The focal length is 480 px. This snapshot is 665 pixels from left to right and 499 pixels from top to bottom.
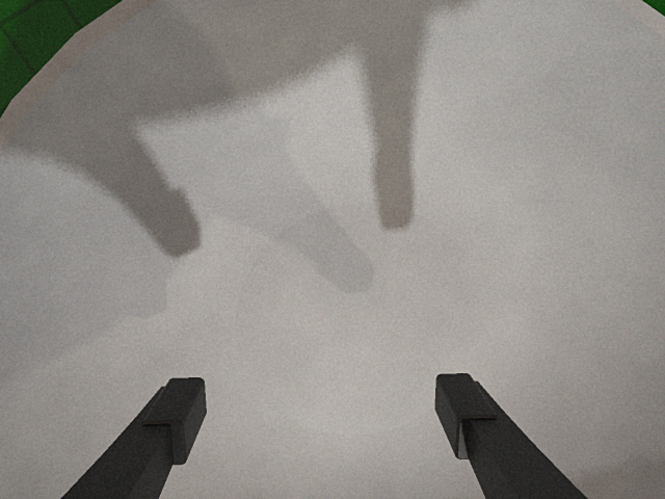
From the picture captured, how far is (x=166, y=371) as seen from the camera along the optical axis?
14.1 centimetres

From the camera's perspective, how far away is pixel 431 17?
0.342 feet

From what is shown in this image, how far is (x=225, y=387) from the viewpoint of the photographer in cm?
14.9

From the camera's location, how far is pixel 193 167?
12.3 centimetres

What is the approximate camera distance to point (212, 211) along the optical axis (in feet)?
0.43

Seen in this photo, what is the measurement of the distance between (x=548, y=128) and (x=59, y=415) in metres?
0.15

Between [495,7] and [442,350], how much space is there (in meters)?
0.10

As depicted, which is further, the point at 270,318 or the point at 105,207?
the point at 270,318

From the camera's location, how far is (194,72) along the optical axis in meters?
0.10

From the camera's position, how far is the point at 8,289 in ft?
0.35

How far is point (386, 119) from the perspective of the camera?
12.7 centimetres

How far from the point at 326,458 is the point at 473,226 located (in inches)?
3.53

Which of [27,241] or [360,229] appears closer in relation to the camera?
[27,241]

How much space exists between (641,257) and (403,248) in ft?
0.21

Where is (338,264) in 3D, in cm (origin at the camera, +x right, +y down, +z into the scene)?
(0.2, 0.4, 14.2)

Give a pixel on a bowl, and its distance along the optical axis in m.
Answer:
[338,242], 0.141 m

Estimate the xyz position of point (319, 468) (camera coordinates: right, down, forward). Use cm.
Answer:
(-0.4, 7.3, 15.9)
